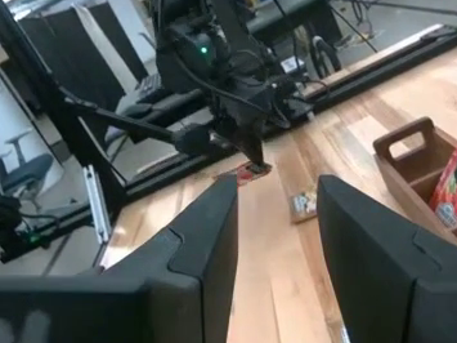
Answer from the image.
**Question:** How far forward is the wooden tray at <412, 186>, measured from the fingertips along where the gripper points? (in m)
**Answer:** It's 0.257 metres.

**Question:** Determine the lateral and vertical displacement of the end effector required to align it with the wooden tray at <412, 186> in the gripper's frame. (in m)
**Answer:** The sideways and vertical offset from the gripper's axis to the wooden tray at <412, 186> is 0.156 metres to the right and 0.146 metres down.

